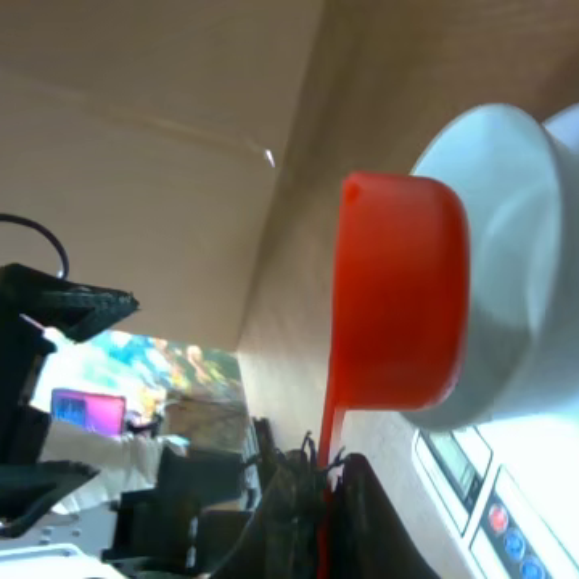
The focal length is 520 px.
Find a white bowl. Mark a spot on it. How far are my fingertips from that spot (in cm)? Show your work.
Where the fingertips would meet: at (333, 480), depth ≈ 9.5 cm
White bowl: at (555, 246), depth ≈ 13.9 cm
Ahead = object depth - fingertip depth = 13.9 - 9.5 = 4.4 cm
Right of the fingertips ≈ 5.9 cm
Down from the fingertips ≈ -4.6 cm
Total distance = √(ahead² + right² + down²) = √(4.4² + 5.9² + (-4.6)²) = 8.7 cm
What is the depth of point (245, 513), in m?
0.55
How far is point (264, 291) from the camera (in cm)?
89.9
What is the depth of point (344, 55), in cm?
70.5
